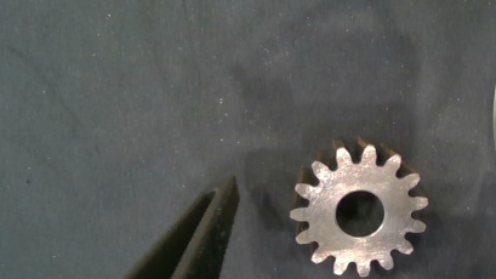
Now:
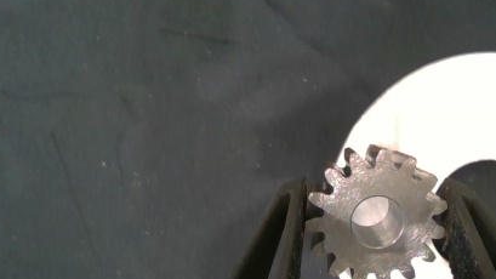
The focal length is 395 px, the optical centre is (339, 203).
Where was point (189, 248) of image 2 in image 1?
[319, 83]
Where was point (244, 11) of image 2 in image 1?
out of view
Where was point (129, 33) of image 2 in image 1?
out of view
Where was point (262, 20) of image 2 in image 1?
out of view
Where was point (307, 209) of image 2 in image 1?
on the gripper
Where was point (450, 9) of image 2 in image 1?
out of view
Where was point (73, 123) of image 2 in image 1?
out of view
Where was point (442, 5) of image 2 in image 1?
out of view
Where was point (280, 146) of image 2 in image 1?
out of view
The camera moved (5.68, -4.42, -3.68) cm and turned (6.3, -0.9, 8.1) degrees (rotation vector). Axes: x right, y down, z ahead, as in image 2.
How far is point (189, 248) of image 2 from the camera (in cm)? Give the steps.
Match in image 1: (319, 83)
Lens distortion: small
Without the rotation = (319, 83) rotated by (-6.3, 0.9, -8.1) degrees = (312, 132)
Parallax in x = 312 - 189 = 123 px
Pixels from centre = 312 - 339 = -27 px
Depth = (focal length · move right - pixels from centre · move ahead) / parallax = (395 · 5.68 - (-27) · (-3.68)) / 123 = (2243.6 - 99.36) / 123 = 2144.24 / 123 = 17.4 cm
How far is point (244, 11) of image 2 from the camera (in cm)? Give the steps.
Match in image 1: out of view, so can't triangulate
Depth by eye ≈ 15.8 cm
